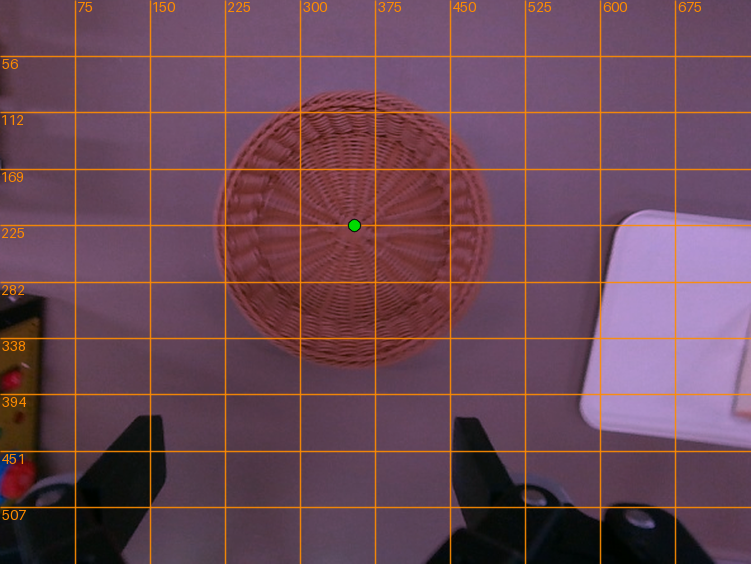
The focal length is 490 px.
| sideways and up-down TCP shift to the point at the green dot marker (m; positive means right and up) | [+0.020, +0.033] |
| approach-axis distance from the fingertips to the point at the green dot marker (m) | 0.404 |
